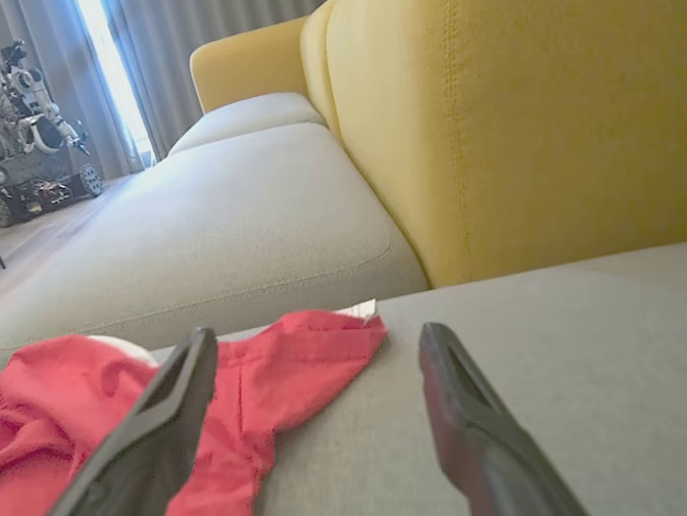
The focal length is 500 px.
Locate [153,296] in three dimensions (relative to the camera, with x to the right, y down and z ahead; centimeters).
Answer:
(-22.8, 4.6, 59.0)

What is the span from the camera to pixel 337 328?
31.9 cm

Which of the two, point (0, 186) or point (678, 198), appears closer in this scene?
point (678, 198)

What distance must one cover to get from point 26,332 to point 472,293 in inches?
20.66

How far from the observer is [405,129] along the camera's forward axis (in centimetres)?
59.4

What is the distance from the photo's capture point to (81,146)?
10.390 ft

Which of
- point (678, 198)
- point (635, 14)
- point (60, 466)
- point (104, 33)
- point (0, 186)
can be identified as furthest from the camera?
point (104, 33)

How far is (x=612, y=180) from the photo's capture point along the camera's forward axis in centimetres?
51.7

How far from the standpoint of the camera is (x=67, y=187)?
3088 millimetres

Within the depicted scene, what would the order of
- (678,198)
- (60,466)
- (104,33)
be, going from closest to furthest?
(60,466)
(678,198)
(104,33)

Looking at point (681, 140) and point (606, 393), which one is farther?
point (681, 140)

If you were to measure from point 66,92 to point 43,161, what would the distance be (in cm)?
63.4

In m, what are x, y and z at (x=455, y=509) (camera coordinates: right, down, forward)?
(0.047, 0.106, 0.207)

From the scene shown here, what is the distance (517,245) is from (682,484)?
1.173 ft

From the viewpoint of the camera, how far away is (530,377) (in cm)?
27.8

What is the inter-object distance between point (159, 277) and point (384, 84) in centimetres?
37.9

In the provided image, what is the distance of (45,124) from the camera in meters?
3.07

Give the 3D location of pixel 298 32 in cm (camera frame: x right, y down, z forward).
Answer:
(-23.5, -115.0, 266.4)

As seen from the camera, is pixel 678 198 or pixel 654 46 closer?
pixel 654 46

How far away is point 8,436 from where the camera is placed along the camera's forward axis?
0.863 feet

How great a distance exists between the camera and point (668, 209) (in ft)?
1.77

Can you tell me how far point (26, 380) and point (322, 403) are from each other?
0.19 m

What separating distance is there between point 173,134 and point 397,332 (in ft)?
11.89
